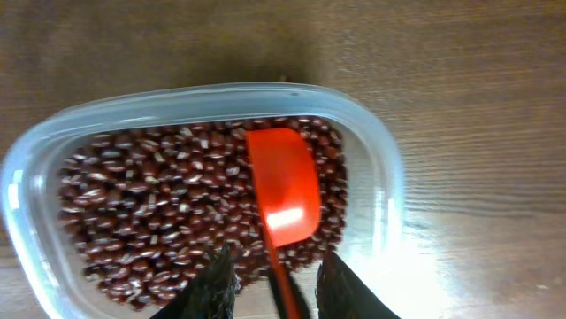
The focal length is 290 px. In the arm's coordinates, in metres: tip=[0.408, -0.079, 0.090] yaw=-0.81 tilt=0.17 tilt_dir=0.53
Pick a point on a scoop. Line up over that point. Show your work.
Scoop: pixel (286, 181)
Going straight down, the gripper lands at: (277, 209)
Gap right in the picture: about 0.003 m
Gap up in the picture: about 0.014 m
Picture right, in the arm's axes = (cos(yaw), sin(yaw)) = (cos(-0.81), sin(-0.81)) = (0.689, -0.724)
Picture up, in the arm's axes = (-sin(yaw), cos(yaw)) = (0.724, 0.689)
Move = gap right * picture right + gap up * picture up = 0.003 * (0.689, -0.724) + 0.014 * (0.724, 0.689) = (0.012, 0.007) m
Goal = tip + move = (0.408, -0.079) + (0.012, 0.007) = (0.420, -0.072) m
Distance to move = sqrt(0.012^2 + 0.007^2) = 0.014 m
Already lined up (within 0.02 m)? 0.014 < 0.02, so yes
